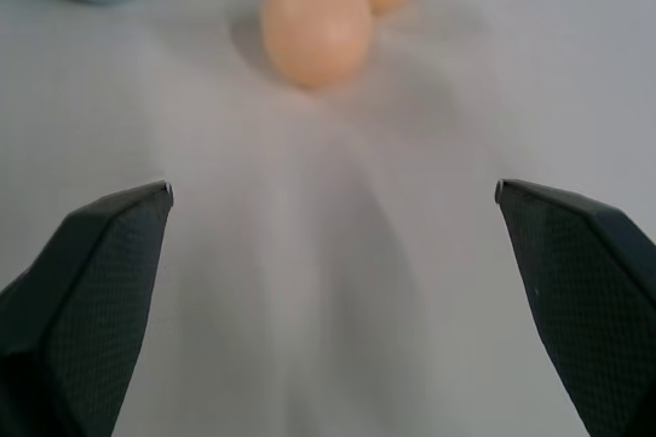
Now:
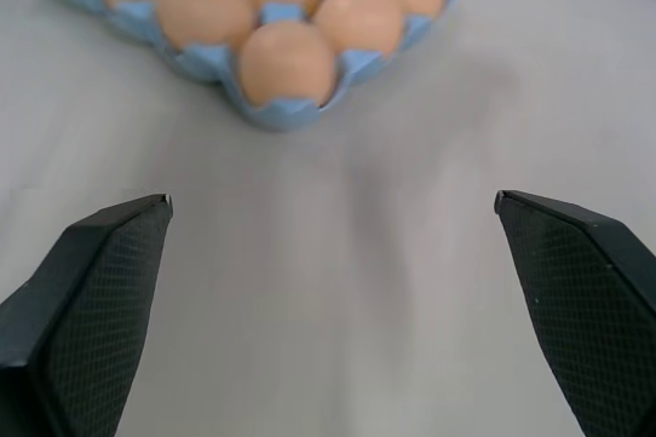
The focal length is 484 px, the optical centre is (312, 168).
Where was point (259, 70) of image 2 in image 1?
out of view
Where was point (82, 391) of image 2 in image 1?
on the gripper
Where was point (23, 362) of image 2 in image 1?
on the gripper
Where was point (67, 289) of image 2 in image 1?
on the gripper
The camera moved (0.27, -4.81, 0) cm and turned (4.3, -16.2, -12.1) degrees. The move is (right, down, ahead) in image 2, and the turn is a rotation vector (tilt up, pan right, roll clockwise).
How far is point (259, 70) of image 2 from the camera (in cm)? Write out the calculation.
Match in image 1: out of view, so can't triangulate
Estimated depth ≈ 19.8 cm
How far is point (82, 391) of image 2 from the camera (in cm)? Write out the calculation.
Match in image 1: it moves with the camera, so can't triangulate
Estimated depth ≈ 6.2 cm
